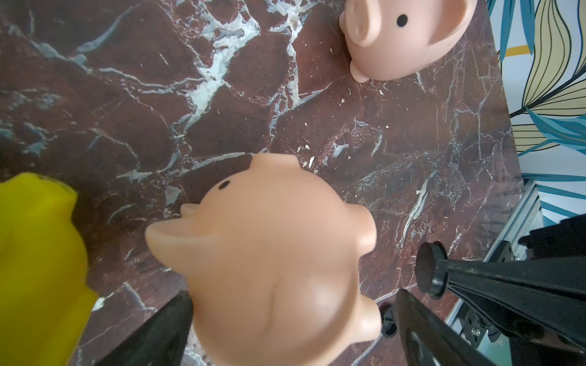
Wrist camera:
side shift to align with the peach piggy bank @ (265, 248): Left 0.01 m
